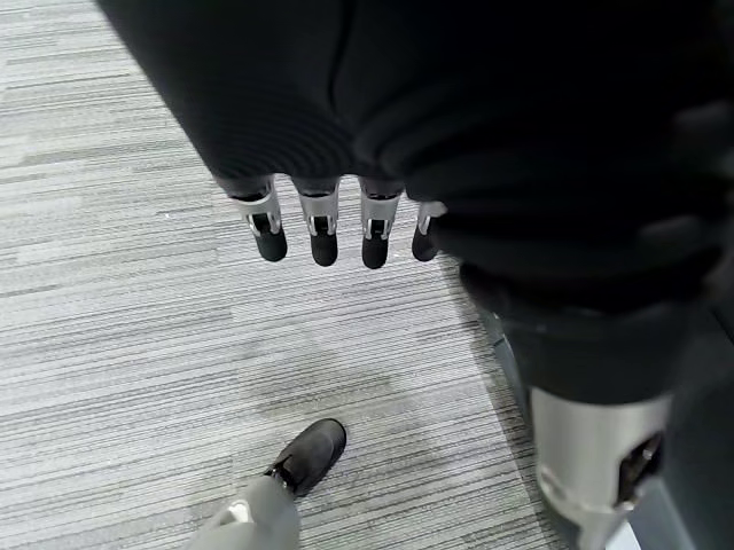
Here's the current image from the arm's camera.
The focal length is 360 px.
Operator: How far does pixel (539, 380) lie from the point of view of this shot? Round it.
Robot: Looks like 7 cm.
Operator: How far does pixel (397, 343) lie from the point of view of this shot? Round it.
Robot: Looks like 64 cm.
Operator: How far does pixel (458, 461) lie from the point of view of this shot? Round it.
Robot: Looks like 57 cm.
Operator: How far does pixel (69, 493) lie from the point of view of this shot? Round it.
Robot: Looks like 50 cm.
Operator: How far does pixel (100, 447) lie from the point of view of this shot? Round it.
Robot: Looks like 53 cm.
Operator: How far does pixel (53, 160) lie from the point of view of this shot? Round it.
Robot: Looks like 73 cm.
